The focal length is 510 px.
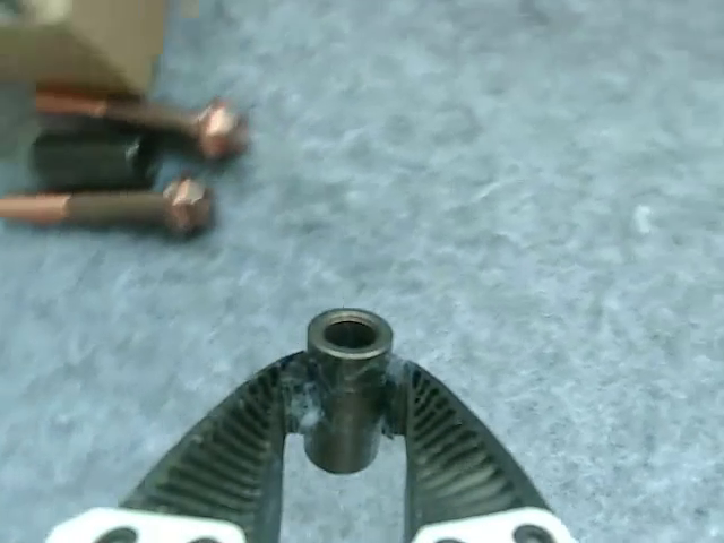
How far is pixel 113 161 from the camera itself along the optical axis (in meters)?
0.16

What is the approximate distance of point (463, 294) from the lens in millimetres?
171

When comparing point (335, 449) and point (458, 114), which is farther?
point (458, 114)

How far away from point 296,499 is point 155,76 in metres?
0.15

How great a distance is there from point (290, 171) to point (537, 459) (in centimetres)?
12.7

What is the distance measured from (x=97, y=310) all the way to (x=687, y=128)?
209 millimetres

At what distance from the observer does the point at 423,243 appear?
0.17 metres

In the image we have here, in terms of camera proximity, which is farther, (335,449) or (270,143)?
(270,143)

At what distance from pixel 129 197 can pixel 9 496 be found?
0.11 m

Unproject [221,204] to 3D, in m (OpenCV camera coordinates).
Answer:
(-0.053, -0.023, 0.176)

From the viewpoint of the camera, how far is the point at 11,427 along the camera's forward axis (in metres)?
0.17

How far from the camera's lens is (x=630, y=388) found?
167mm

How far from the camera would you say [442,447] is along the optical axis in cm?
9.3

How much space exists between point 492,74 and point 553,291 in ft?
0.25

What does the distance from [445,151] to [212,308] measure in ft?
0.32

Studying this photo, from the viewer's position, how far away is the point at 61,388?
0.17 metres

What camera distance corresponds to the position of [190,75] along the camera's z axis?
180 millimetres

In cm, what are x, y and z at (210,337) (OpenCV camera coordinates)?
(-5.6, 2.2, 17.3)

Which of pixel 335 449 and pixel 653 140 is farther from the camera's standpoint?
pixel 653 140

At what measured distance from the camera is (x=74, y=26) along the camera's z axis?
135mm

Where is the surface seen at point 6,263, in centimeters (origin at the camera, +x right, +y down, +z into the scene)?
(-12.8, -0.3, 17.8)
